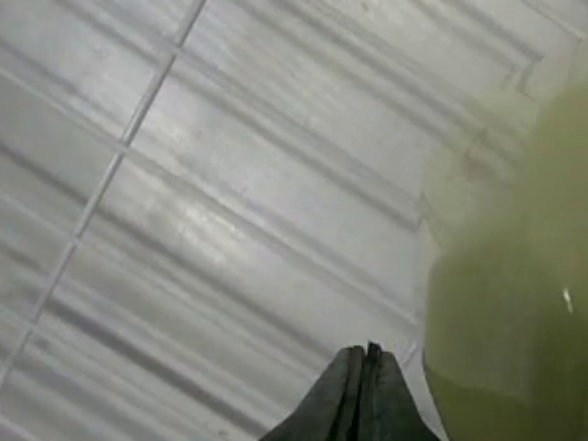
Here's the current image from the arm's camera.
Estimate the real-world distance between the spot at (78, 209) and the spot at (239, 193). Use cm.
It's about 4.9 centimeters.
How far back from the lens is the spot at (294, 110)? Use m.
Roughly 0.227 meters.
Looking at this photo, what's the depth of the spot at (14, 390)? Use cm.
About 25.8 centimeters.
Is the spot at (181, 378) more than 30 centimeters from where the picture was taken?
no
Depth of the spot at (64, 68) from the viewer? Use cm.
It's about 23.6 centimeters away.
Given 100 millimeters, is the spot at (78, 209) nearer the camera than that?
no
